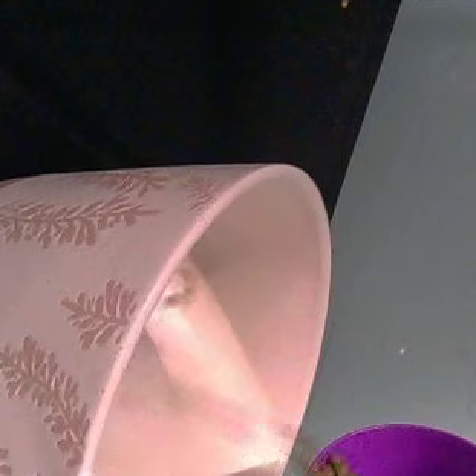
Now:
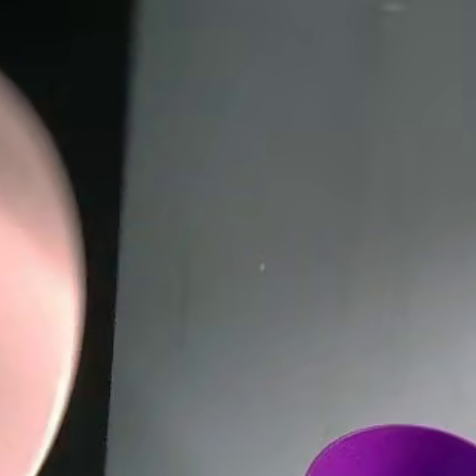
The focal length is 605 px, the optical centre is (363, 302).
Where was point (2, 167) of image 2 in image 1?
[296, 260]
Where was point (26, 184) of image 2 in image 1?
[309, 277]
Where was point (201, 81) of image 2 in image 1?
[384, 166]
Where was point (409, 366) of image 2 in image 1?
out of view
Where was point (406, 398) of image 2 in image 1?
out of view
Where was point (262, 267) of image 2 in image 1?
[402, 350]
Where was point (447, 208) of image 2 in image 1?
out of view
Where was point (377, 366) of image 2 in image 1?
out of view
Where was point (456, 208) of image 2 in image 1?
out of view
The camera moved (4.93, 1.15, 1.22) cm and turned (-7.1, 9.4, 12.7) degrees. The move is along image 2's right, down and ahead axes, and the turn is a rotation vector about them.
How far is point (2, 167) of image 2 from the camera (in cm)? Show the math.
Same point in image 1: (296, 260)
Lens distortion: small
Corrected for the turn = (296, 260) rotated by (7.1, -9.4, -12.7) degrees = (175, 209)
Parallax in x = 175 - 2 = 173 px
Pixels from centre = 175 - 363 = -188 px
Depth = (focal length * move right - pixels from centre * move ahead) / parallax = (605 * 4.93 - (-188) * 1.22) / 173 = (2982.65 - (-229.36)) / 173 = 3212.01 / 173 = 18.6 cm
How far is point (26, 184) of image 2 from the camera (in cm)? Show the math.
Same point in image 1: (309, 277)
Lens distortion: small
Corrected for the turn = (309, 277) rotated by (7.1, -9.4, -12.7) degrees = (193, 224)
Parallax in x = 193 - 26 = 167 px
Pixels from centre = 193 - 363 = -170 px
Depth = (focal length * move right - pixels from centre * move ahead) / parallax = (605 * 4.93 - (-170) * 1.22) / 167 = (2982.65 - (-207.4)) / 167 = 3190.05 / 167 = 19.1 cm
